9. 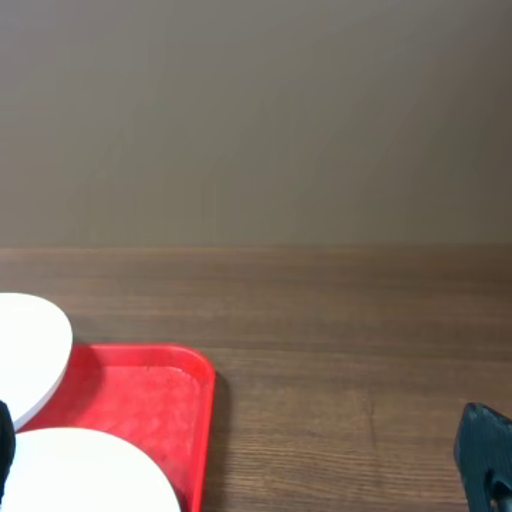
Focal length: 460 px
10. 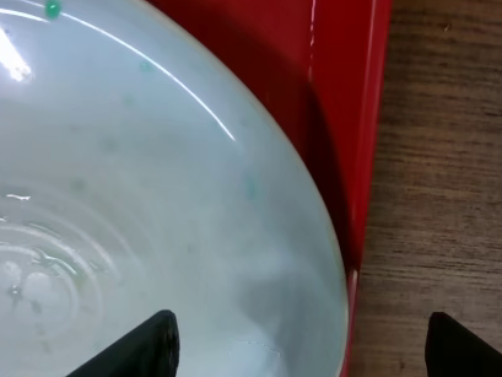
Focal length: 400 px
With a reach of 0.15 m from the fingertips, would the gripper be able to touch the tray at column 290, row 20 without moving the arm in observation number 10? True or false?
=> true
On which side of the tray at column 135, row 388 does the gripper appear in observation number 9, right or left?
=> right
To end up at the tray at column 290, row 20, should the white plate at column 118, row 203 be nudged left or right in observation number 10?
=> right
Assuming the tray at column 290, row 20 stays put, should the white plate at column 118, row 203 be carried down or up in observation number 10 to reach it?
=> up
